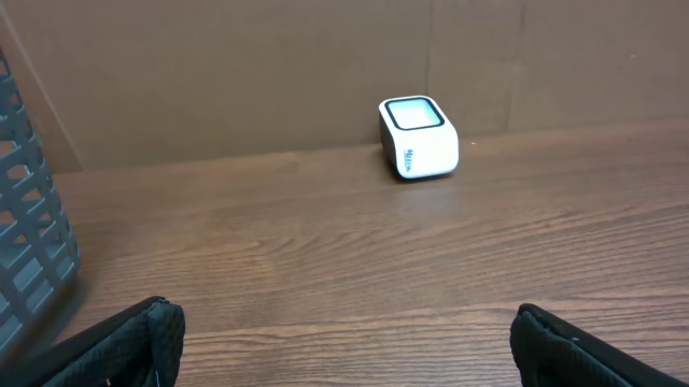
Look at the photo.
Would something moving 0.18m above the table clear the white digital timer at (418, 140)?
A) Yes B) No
A
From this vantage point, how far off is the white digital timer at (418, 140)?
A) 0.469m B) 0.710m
A
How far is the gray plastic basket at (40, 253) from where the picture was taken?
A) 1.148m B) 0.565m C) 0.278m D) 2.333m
C
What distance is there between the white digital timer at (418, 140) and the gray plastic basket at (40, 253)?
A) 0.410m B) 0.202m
A
